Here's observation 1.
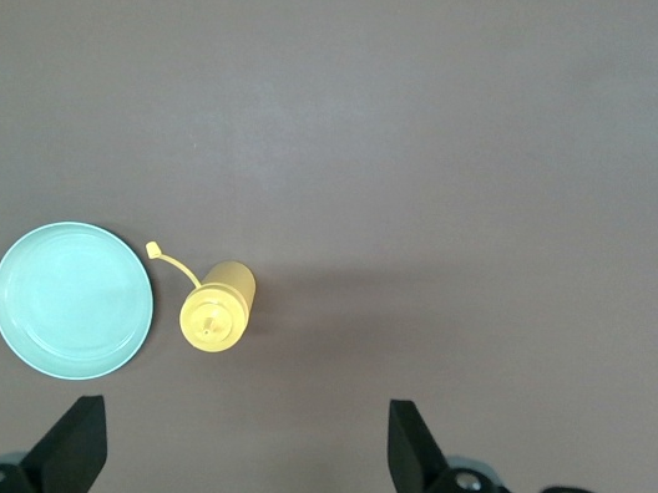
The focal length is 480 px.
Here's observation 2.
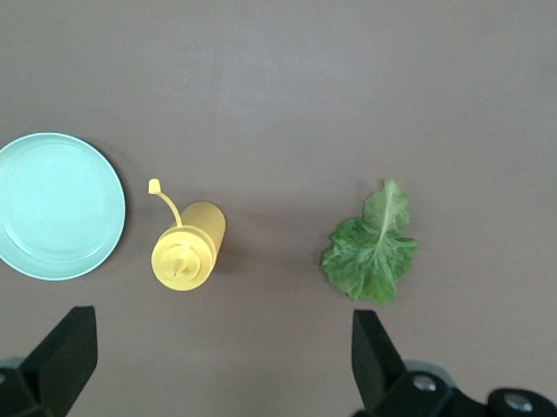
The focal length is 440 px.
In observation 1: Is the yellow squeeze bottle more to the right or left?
left
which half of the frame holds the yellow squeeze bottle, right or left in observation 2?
left
